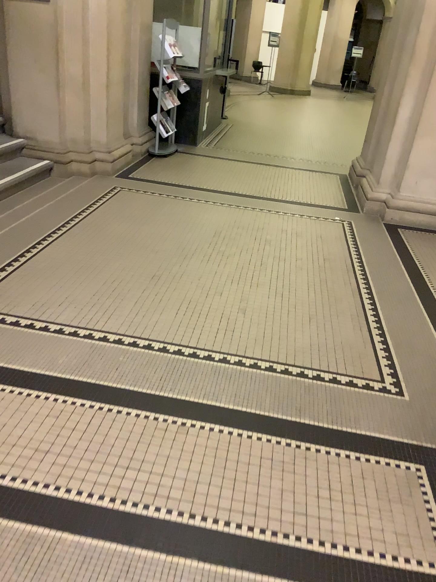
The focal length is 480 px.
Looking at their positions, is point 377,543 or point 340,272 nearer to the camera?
point 377,543

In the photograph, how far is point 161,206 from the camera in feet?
14.9

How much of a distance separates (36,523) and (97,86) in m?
4.40

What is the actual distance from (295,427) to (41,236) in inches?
97.3

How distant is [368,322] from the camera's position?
9.76 feet

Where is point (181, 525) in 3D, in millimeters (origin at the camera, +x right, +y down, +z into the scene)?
(-118, 798, 1597)

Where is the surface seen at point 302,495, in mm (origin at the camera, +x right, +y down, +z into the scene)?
(311, 773, 1765)

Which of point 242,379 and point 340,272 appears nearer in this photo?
point 242,379

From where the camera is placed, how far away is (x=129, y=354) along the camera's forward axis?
7.95ft

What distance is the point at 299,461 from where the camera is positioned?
6.26 feet

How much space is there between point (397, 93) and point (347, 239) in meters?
1.58

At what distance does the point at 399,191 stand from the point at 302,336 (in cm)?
276

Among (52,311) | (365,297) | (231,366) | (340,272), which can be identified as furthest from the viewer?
(340,272)

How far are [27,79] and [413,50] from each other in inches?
145

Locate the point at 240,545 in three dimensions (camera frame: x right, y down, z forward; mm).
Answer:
(76, 837, 1545)

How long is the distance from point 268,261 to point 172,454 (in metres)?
2.05

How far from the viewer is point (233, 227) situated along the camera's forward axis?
4270 millimetres

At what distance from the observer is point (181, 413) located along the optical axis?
208 centimetres

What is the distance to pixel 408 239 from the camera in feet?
14.8

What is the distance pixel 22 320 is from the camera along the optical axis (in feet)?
8.45

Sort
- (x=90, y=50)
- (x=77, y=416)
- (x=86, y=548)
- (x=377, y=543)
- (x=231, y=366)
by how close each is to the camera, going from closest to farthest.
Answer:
(x=86, y=548) → (x=377, y=543) → (x=77, y=416) → (x=231, y=366) → (x=90, y=50)

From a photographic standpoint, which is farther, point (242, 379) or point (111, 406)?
point (242, 379)

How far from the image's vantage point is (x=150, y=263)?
11.2 feet
